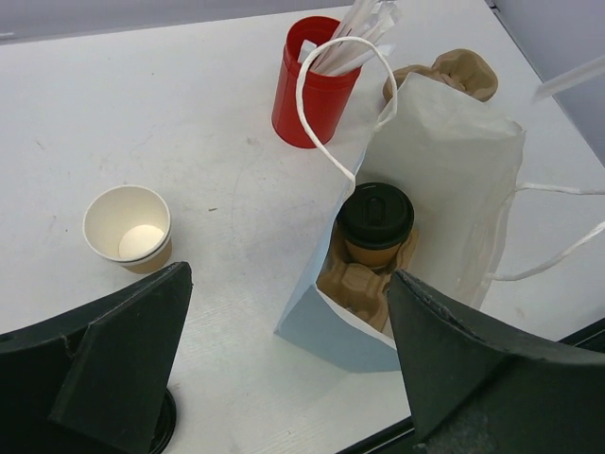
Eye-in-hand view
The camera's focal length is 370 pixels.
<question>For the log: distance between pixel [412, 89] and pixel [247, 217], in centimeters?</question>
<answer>28.7 cm.</answer>
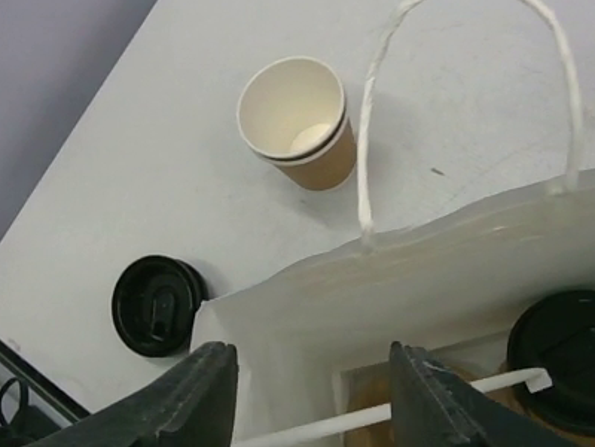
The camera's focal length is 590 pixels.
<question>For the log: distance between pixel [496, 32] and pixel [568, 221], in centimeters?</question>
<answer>35.1 cm.</answer>
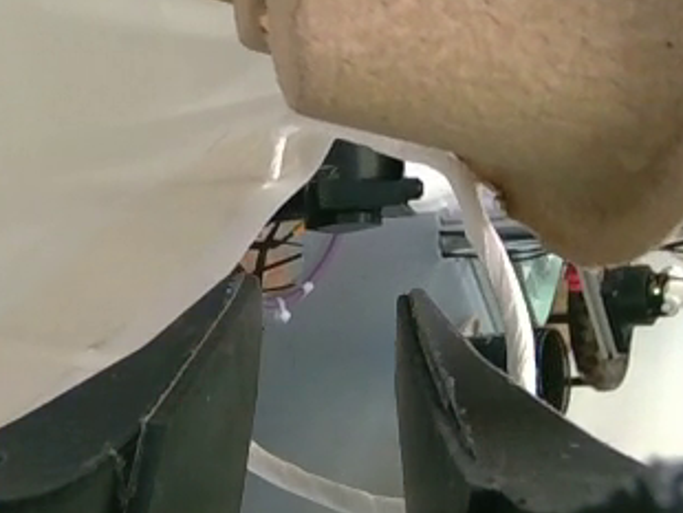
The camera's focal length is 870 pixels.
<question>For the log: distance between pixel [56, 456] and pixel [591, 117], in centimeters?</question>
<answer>6.2 cm.</answer>
